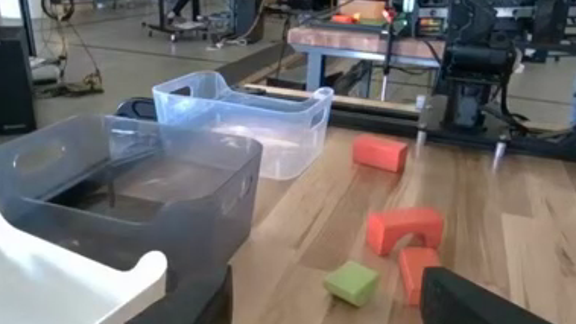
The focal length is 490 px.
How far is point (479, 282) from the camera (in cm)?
40.4
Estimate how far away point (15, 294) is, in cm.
35.0
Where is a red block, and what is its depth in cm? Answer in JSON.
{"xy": [397, 222], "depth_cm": 42.9}
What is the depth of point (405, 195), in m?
0.55
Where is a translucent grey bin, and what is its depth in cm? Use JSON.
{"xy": [123, 187], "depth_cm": 52.1}
